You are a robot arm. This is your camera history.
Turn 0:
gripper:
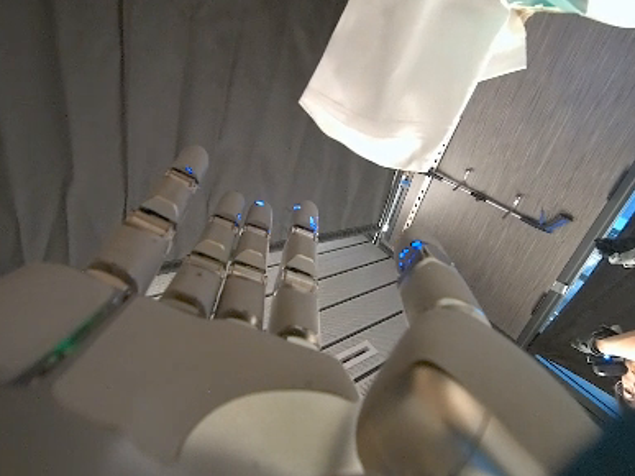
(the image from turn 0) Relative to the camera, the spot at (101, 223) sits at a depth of 64.5 cm.
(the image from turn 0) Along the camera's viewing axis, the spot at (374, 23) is 14.6 cm out.
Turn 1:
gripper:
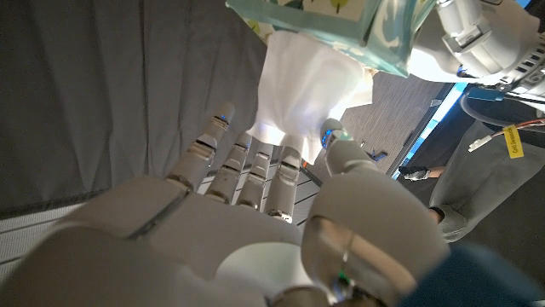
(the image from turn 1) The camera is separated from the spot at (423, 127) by 148.6 cm.
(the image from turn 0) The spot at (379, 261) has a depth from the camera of 252.0 cm.
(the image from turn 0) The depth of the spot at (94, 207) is 62.5 cm.
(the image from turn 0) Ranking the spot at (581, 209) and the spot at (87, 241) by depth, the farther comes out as the spot at (581, 209).
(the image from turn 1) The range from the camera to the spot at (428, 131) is 146.2 cm.
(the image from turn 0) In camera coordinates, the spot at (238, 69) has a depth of 66.8 cm.
